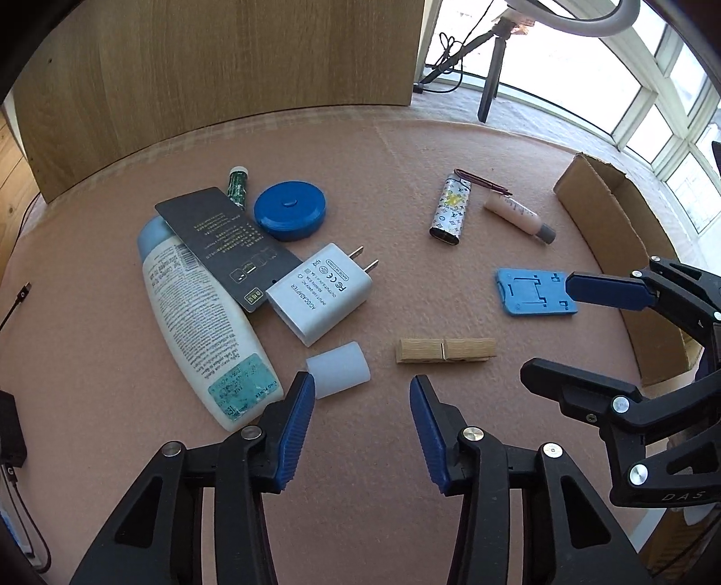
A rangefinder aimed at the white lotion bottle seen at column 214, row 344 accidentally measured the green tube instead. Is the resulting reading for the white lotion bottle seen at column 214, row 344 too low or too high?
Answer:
too high
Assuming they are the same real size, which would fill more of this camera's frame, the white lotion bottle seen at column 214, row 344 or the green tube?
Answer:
the white lotion bottle
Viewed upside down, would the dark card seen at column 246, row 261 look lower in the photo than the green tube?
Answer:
no
